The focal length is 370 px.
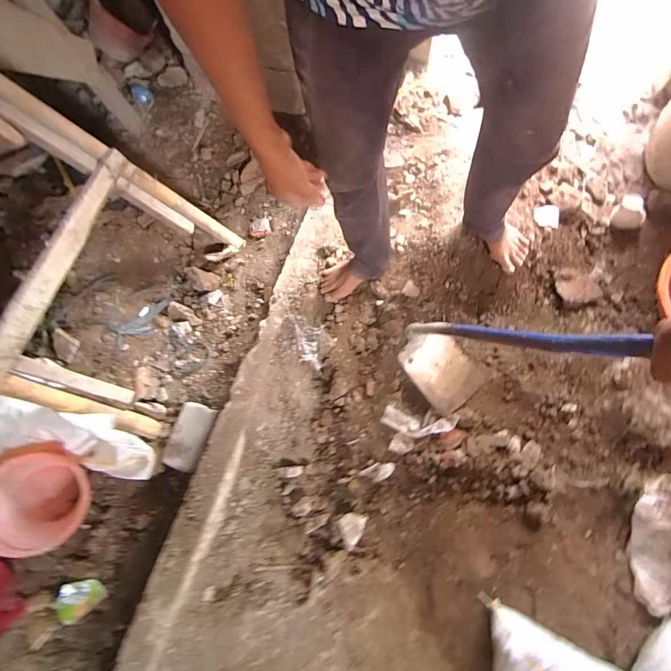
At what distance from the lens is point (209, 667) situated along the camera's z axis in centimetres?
85.3

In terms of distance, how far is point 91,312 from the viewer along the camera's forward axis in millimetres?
1154

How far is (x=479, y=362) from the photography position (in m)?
1.09

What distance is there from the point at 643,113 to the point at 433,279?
36.62 inches

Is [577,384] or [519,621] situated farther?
[577,384]

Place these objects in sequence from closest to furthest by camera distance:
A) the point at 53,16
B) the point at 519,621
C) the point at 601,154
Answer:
the point at 519,621
the point at 53,16
the point at 601,154

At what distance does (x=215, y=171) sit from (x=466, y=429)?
123.6 centimetres

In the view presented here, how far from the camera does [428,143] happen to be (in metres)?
1.20

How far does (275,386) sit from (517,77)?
847mm

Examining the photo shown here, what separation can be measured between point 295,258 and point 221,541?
32.23 inches

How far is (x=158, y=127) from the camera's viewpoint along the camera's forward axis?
4.408ft

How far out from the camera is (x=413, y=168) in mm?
1189

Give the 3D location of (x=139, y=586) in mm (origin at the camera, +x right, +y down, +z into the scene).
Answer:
(-549, 702, 1024)

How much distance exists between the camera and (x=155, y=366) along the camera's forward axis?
1.17 meters

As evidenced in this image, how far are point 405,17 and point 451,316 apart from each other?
0.78 metres

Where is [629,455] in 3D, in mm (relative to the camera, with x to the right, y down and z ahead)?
(745, 304, 929)

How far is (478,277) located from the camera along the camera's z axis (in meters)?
1.10

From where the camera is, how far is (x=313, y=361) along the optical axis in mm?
1054

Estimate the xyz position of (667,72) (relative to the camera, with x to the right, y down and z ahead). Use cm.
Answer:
(104.0, -82.2, 114.5)

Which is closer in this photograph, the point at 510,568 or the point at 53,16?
the point at 510,568

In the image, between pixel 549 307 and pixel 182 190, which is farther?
pixel 182 190

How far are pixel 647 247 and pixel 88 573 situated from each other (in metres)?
1.88

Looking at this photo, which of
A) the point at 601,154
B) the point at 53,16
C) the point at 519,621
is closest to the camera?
the point at 519,621
